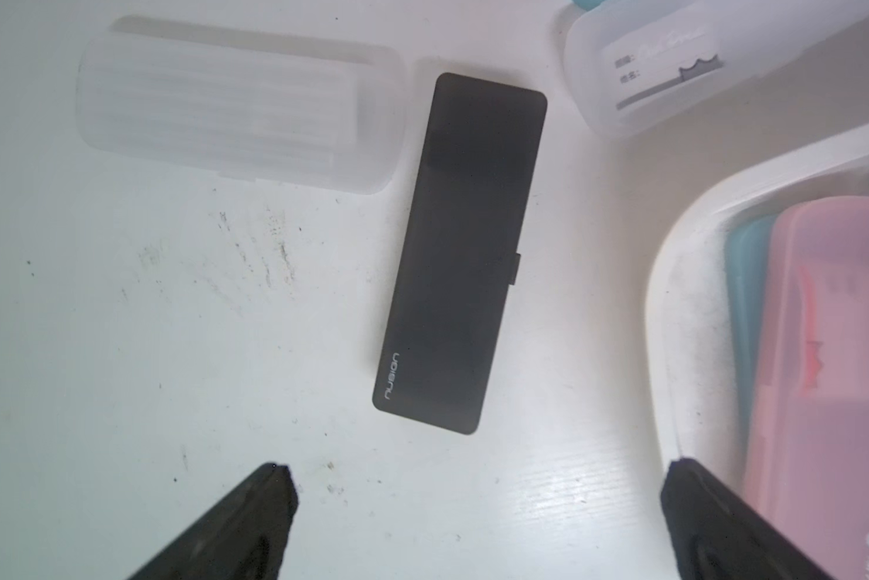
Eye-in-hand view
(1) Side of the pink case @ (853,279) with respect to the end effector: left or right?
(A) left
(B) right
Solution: (B)
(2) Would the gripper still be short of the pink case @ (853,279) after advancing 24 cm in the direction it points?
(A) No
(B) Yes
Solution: (A)
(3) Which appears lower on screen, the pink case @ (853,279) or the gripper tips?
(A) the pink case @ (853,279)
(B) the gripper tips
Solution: (B)
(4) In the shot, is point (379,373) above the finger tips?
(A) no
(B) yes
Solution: (B)
